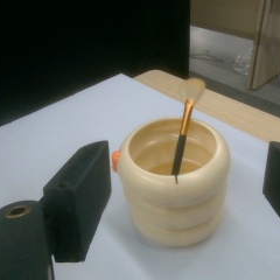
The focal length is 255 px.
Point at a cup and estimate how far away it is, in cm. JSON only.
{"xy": [177, 187], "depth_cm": 19.6}
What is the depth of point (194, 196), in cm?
20.3
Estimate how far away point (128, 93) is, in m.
0.50
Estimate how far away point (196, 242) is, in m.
0.25
